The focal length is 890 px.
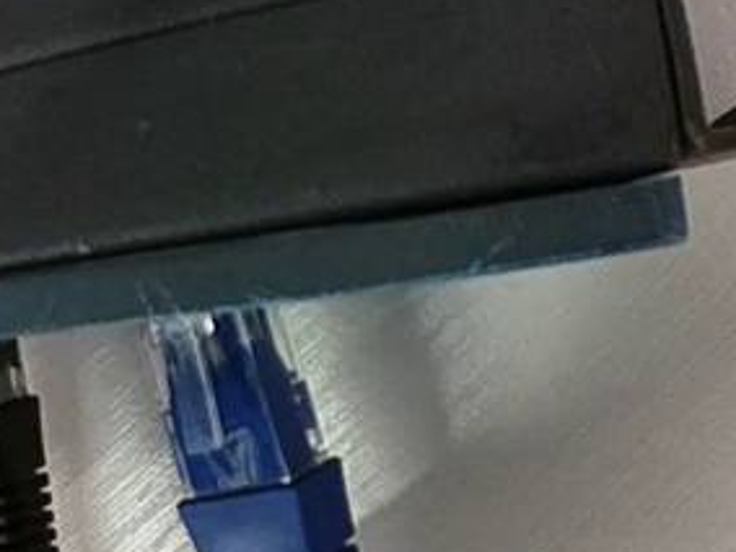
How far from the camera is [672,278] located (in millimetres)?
99

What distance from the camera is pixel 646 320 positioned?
0.10 m

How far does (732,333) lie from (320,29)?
6.4cm

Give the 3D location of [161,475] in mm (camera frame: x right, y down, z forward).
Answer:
(-26, 26, 112)

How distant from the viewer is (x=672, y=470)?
0.330ft

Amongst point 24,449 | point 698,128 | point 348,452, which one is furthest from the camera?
point 348,452

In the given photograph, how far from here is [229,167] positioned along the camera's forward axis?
0.06 m

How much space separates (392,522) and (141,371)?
3.7cm

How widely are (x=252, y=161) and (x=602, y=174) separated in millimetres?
24

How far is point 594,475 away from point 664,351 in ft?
0.06

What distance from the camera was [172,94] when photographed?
0.204 ft

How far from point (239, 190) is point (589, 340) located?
0.178ft

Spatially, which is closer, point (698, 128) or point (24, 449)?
point (698, 128)

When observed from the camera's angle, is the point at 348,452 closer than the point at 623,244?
No

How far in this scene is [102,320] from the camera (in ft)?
0.21

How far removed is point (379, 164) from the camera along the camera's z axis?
0.06m

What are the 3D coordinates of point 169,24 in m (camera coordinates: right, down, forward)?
(-0.014, -0.018, 0.062)

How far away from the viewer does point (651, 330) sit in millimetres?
100

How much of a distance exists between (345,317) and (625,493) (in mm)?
40

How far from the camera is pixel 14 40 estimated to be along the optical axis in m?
0.07

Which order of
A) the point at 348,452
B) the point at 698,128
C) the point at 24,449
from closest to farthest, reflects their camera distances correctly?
the point at 698,128 < the point at 24,449 < the point at 348,452

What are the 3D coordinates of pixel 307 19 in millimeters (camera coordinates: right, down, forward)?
(-4, -18, 60)

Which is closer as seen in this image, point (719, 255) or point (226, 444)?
point (226, 444)
